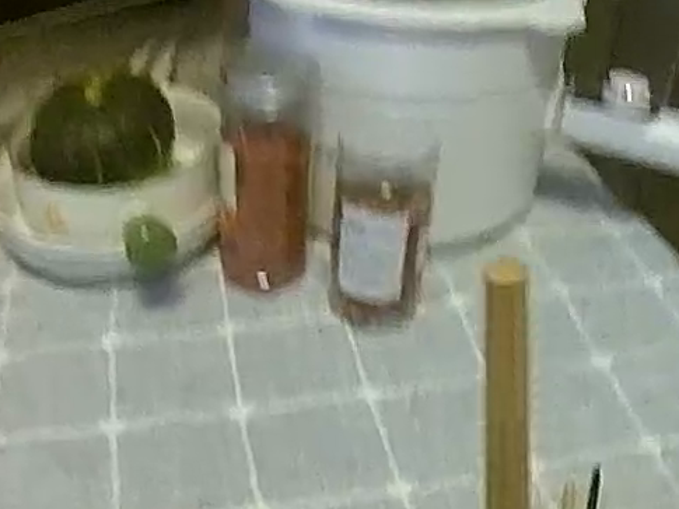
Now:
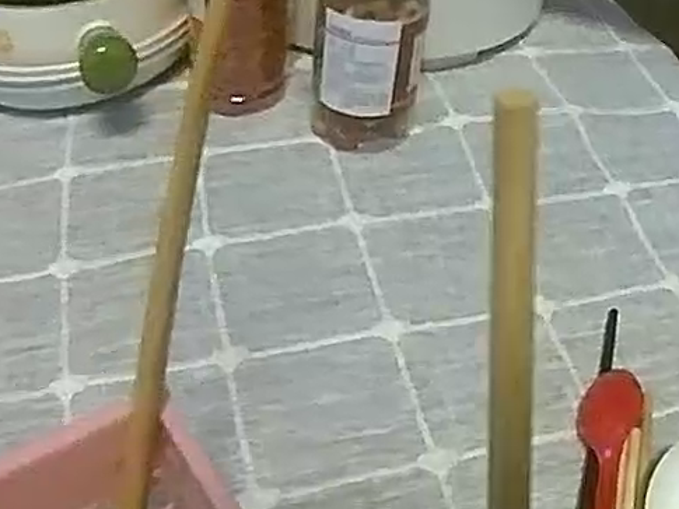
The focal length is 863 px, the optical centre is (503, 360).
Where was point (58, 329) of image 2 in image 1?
[109, 479]
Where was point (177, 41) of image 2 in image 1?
[208, 225]
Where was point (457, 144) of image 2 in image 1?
[458, 323]
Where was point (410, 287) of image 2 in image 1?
[419, 452]
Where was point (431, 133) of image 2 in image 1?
[436, 313]
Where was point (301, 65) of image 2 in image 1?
[320, 250]
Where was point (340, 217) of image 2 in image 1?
[357, 389]
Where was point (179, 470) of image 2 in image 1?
out of view
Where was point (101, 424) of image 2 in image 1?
out of view
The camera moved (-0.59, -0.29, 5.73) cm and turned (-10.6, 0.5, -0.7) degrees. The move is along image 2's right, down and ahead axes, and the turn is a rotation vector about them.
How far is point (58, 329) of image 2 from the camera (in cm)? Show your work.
In image 1: (109, 479)
Lens distortion: too large to triangulate
Depth by eye ~ 34.3 cm
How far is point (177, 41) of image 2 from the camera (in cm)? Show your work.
In image 1: (208, 225)
Lens distortion: too large to triangulate
Depth by eye ~ 44.4 cm
